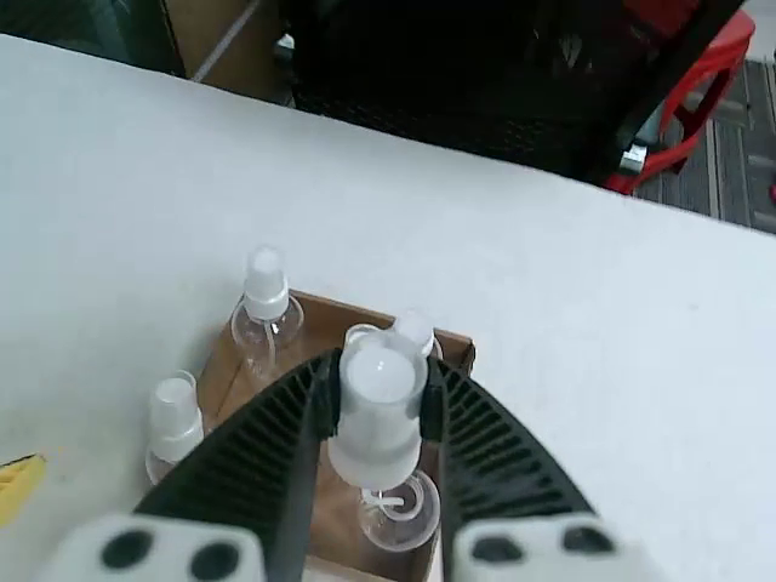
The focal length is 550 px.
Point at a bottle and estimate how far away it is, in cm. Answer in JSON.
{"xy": [268, 318], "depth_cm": 29.7}
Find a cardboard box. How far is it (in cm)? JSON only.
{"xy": [341, 551], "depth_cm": 34.3}
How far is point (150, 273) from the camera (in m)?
0.439
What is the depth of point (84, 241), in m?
0.449
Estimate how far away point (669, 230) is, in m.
0.515
